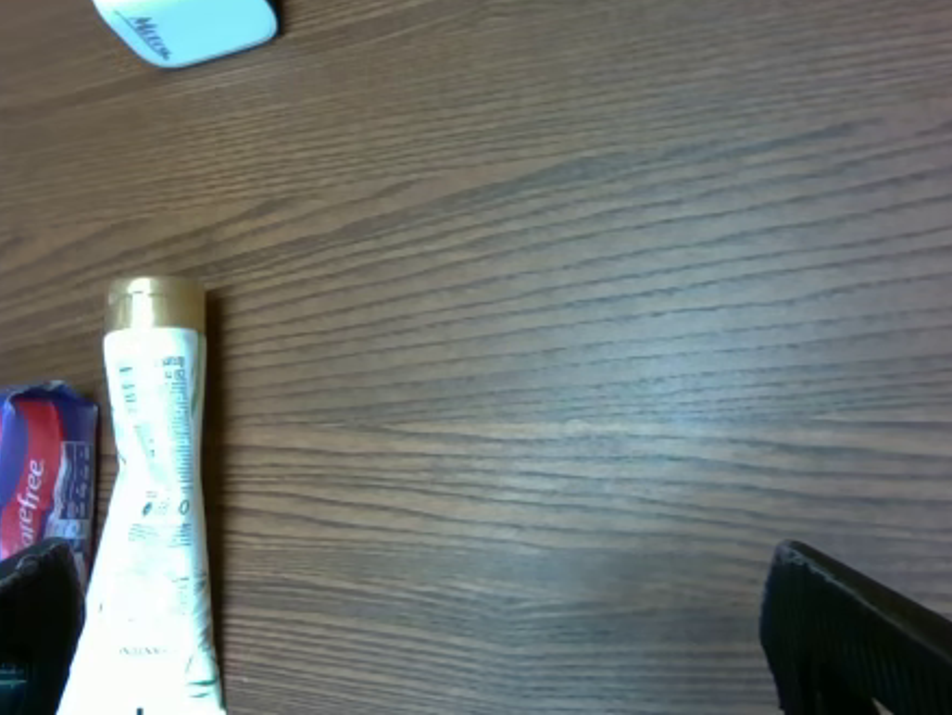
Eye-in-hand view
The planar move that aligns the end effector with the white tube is 0.121 m to the left and 0.190 m down.
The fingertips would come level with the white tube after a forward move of 0.148 m.
